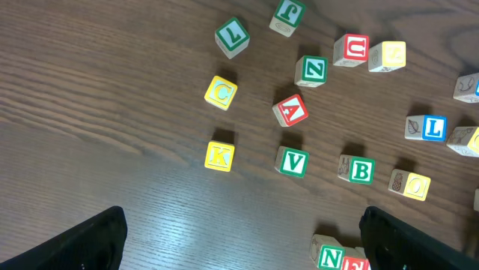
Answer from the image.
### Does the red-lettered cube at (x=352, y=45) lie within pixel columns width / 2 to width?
yes

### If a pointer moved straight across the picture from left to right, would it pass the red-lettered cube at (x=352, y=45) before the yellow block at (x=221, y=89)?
no

